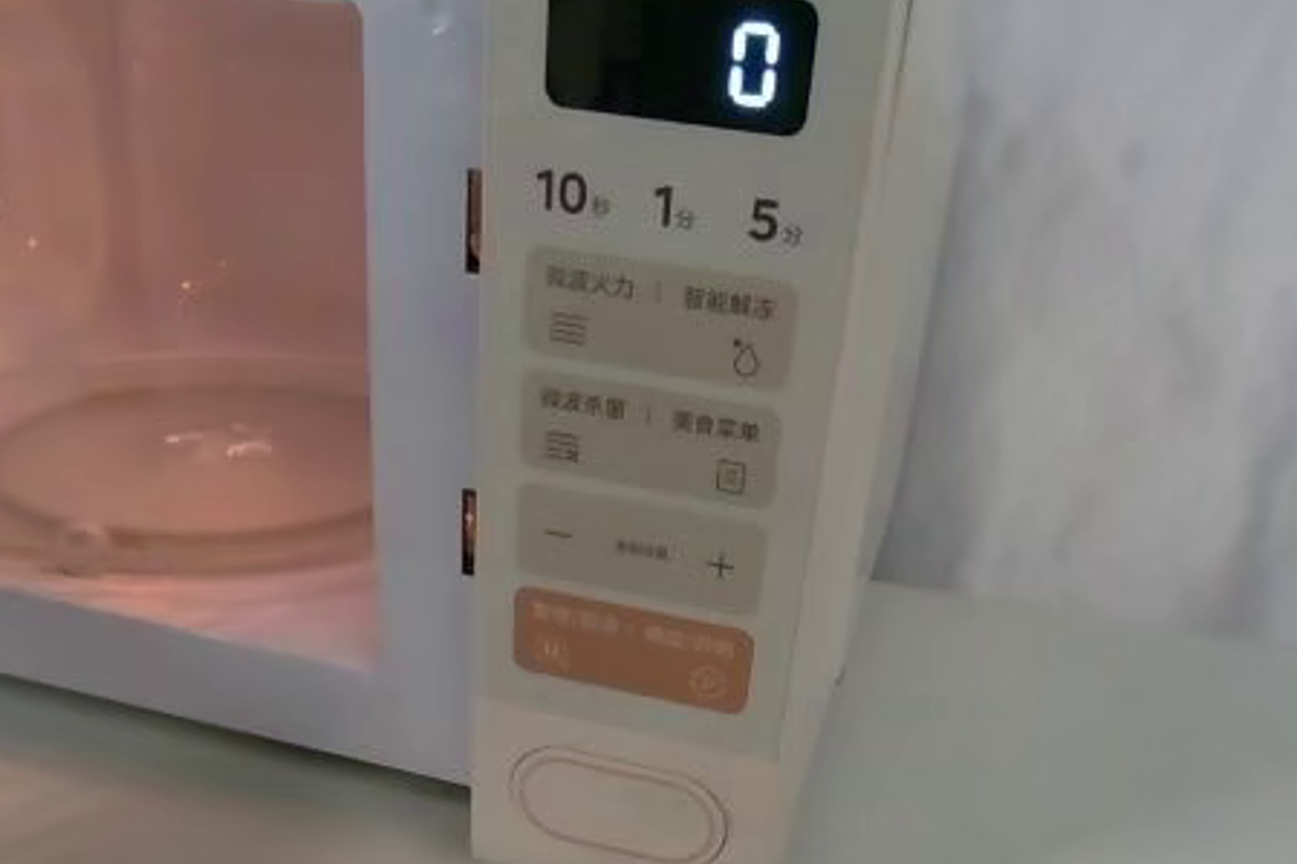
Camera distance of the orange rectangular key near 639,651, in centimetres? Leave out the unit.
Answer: 27.1
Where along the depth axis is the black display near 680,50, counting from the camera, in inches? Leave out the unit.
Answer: 8.5
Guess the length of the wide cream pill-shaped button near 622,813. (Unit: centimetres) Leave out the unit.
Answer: 5.8
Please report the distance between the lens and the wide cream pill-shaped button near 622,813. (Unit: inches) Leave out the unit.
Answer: 11.5
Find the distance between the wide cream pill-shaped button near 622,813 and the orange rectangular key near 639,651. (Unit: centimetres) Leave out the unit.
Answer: 4.8
